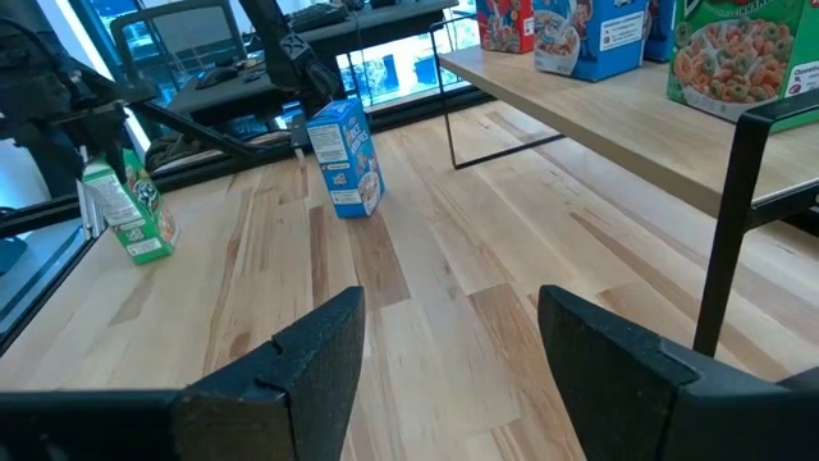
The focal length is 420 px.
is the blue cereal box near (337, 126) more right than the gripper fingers No
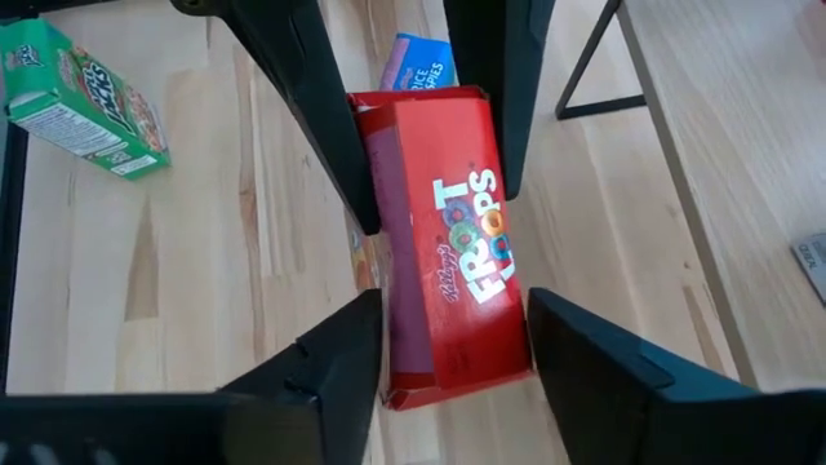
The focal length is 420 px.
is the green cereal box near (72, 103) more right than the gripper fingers No
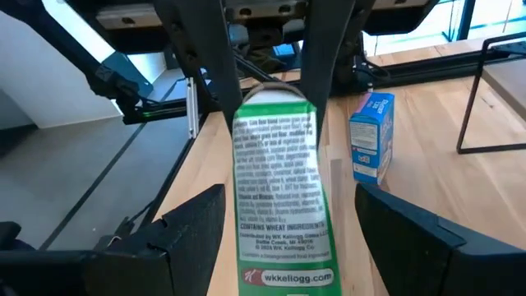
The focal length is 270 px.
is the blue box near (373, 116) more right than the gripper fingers Yes
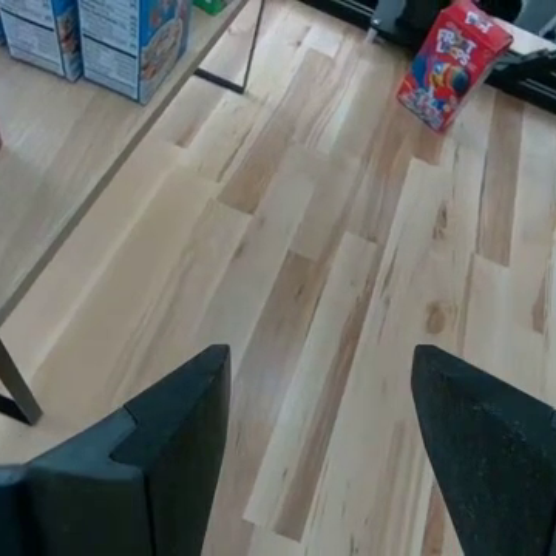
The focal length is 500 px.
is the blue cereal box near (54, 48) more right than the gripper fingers No
